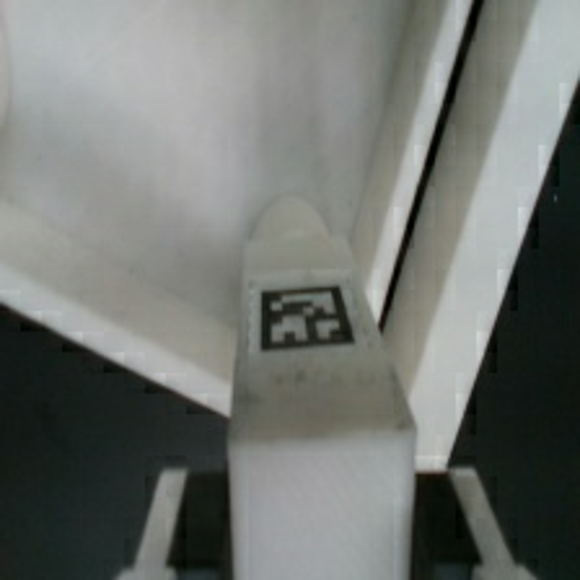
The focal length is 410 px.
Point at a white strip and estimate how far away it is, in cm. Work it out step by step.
Pixel: (506, 120)
Opposite edges: (420, 210), (519, 240)
Apparent span = √((519 - 420)² + (240 - 210)²) = 103 px
Actual span ≈ 3.5 cm
Depth = focal length · actual span / apparent span = 410 · 3.5 / 103 = 13.9 cm
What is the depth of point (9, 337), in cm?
15.4
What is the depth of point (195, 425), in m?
0.168
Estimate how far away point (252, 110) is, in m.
0.142
